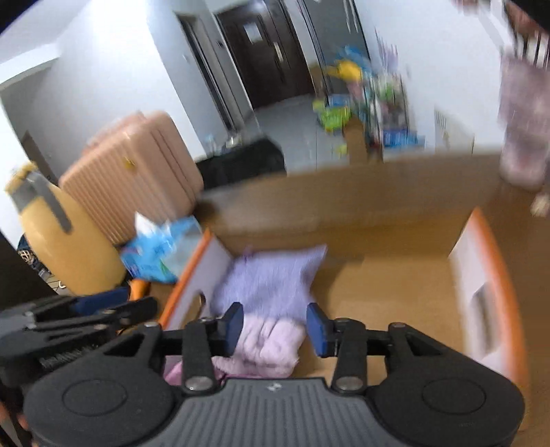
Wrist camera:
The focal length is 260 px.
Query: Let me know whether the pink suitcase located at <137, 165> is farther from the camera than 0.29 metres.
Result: Yes.
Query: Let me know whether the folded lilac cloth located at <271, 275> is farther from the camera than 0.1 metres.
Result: Yes.
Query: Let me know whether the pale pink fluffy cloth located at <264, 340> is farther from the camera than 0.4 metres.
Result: No.
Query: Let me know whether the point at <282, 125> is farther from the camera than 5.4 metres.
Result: No.
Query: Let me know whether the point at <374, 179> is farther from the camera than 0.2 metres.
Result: Yes.
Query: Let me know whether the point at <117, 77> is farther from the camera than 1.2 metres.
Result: Yes.
